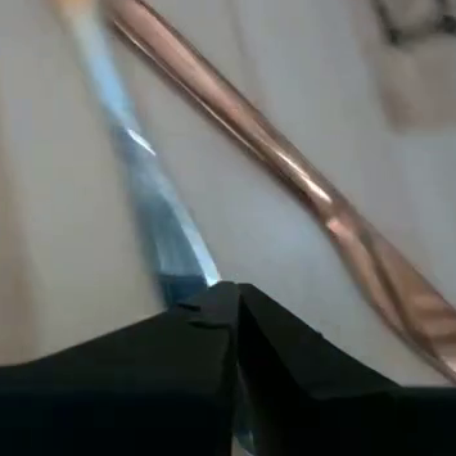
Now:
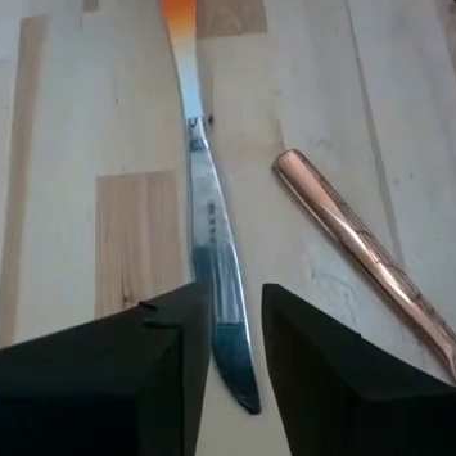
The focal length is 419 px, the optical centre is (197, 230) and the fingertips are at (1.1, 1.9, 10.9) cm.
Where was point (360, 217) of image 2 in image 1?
[211, 62]
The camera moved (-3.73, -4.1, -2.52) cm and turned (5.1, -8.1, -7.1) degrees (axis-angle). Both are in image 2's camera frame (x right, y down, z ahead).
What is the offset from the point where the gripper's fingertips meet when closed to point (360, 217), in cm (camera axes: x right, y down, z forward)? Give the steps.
In image 1: (211, 62)
Lens distortion: small
With the camera's turn undone = (211, 62) rotated by (-5.1, 8.1, 7.1) degrees = (288, 108)
Disparity in y = 108 - 217 = -109 px
Pixels from centre = 108 - 230 = -122 px
Depth = (focal length * move down - pixels from centre * move ahead) / disparity = (419 * (-4.1) - (-122) * (-2.52)) / (-109) = (-1717.9 - 307.44) / (-109) = -2025.34 / (-109) = 18.6 cm
Right of the camera = (x - centre x) * depth / focal length = (360 - 197) * 18.6 / 419 = 7.2 cm
Down from the camera = (y - centre y) * depth / focal length = (217 - 230) * 18.6 / 419 = -0.6 cm
From the fingertips = (right, down, depth) - fingertips = (7.2, -0.6, 18.6) - (1.1, 1.9, 10.9) = (6.1, -2.5, 7.7) cm
Between the fingers? no
